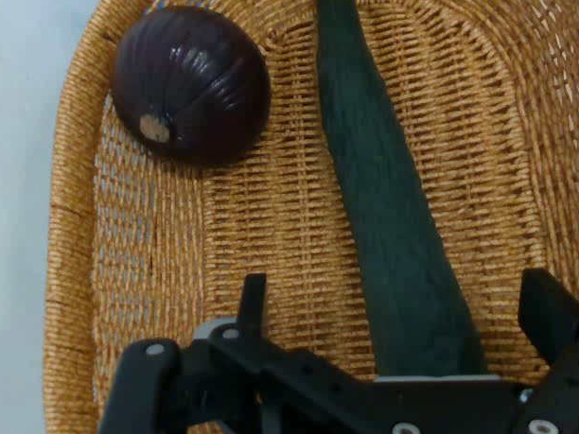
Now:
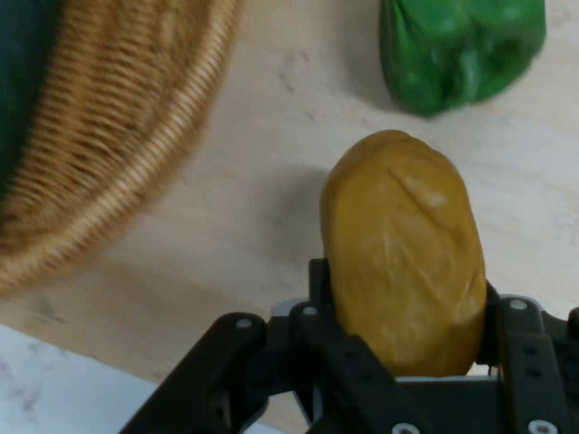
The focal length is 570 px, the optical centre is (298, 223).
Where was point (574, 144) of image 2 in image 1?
out of view
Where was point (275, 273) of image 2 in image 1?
out of view
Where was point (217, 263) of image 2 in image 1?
out of view
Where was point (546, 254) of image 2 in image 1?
out of view
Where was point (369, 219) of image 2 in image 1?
out of view
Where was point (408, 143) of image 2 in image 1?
out of view
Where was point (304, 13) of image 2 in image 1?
out of view
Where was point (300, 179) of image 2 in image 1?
out of view
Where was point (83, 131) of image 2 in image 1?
hidden
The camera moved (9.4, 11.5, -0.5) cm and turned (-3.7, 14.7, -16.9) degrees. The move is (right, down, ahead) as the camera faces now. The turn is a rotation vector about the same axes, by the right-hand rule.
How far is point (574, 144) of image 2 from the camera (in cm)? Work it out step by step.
Same point in image 1: out of view, so can't triangulate
Depth by eye ≈ 26.0 cm
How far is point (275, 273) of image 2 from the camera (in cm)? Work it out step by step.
Same point in image 1: out of view, so can't triangulate
Depth by eye ≈ 25.0 cm
